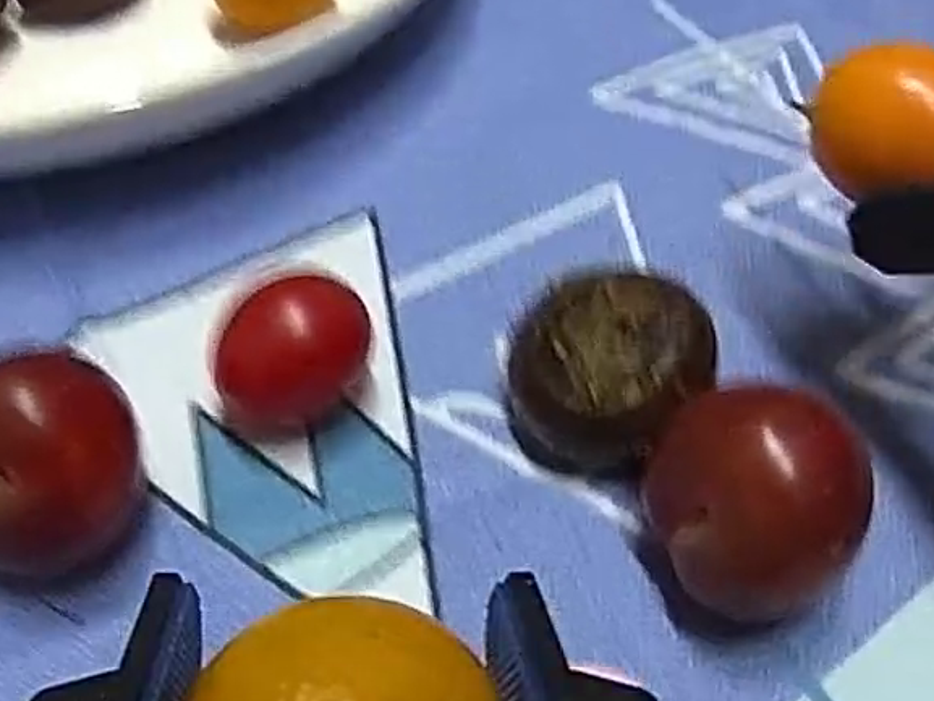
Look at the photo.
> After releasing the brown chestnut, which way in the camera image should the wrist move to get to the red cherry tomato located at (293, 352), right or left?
Left
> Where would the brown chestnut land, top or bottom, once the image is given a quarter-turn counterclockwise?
Top
